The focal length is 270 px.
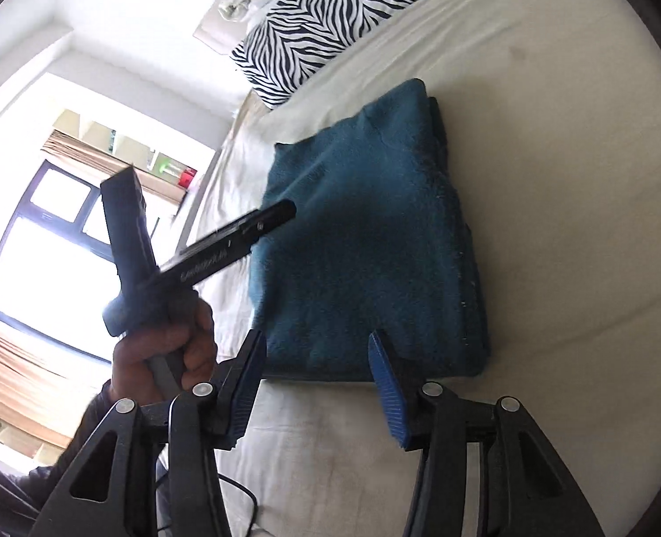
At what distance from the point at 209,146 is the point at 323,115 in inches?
73.79

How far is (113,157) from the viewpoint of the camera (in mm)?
1870

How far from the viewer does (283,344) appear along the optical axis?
0.214 meters

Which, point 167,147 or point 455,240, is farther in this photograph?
point 167,147

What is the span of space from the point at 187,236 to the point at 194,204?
0.806ft

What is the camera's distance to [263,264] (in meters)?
0.253

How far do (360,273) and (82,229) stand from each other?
113.07 inches

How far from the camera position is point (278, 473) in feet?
0.613

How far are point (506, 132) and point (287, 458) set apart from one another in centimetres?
30.3

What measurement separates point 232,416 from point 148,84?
2.602m

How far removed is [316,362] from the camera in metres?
0.189

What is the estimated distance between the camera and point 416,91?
7.57 inches

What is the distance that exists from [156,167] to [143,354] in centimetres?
262.4

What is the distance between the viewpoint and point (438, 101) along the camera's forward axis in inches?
8.33

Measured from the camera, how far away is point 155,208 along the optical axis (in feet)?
7.243

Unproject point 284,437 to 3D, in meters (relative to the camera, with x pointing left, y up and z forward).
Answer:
(0.038, -0.145, 0.201)

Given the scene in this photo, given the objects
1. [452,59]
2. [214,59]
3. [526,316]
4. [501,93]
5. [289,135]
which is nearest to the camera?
[526,316]

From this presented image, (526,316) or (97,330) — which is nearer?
(526,316)

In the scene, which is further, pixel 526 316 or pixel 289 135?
pixel 289 135

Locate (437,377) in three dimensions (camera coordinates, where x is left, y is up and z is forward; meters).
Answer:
(-0.056, -0.056, 0.128)

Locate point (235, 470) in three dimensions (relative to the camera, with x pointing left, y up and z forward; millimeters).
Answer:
(100, -222, 227)

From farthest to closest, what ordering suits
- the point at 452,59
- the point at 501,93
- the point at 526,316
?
the point at 452,59
the point at 501,93
the point at 526,316

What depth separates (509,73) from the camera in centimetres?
15.1
